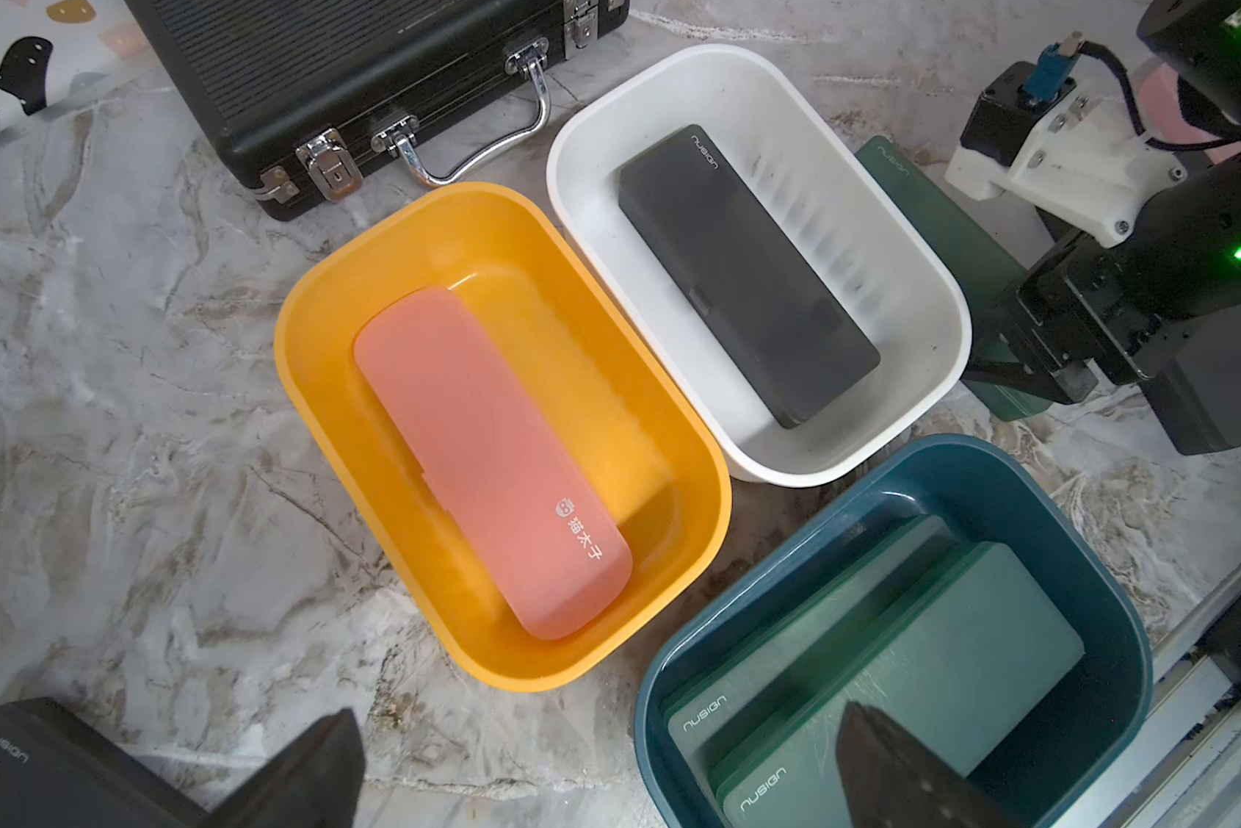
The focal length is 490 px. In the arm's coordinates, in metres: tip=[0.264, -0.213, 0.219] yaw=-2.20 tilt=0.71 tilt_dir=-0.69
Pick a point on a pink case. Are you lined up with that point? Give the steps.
Pink case: pixel (482, 471)
Going straight down, the gripper lands at: (583, 646)
Gap right in the image ≈ -0.059 m
Gap up in the image ≈ 0.087 m
Image right, in the arm's axes = (cos(yaw), sin(yaw)) = (cos(-2.20), sin(-2.20)) = (-0.589, -0.808)
Image up, in the arm's axes = (-sin(yaw), cos(yaw)) = (0.808, -0.589)
Move = gap right * image right + gap up * image up = -0.059 * (-0.589, -0.808) + 0.087 * (0.808, -0.589) = (0.105, -0.004) m
Goal = tip + move = (0.264, -0.213) + (0.105, -0.004) = (0.369, -0.217) m
Length of the move = sqrt(0.105^2 + (-0.004)^2) = 0.105 m
Lined up (within 0.02 m)? 0.105 >= 0.02, so no
